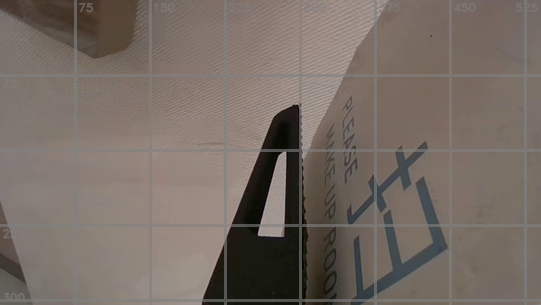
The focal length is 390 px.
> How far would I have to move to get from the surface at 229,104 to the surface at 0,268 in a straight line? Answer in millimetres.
934 mm
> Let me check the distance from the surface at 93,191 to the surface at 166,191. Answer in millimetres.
69 mm
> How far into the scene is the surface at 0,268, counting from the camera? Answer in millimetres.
866 mm
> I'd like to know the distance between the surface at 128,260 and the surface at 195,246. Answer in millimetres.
97 mm
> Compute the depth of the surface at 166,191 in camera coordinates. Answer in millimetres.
230 mm
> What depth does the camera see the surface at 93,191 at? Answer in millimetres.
266 mm
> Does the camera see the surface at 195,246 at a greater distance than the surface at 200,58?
yep
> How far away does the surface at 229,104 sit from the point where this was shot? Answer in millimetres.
186 mm
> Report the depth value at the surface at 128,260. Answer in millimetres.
325 mm
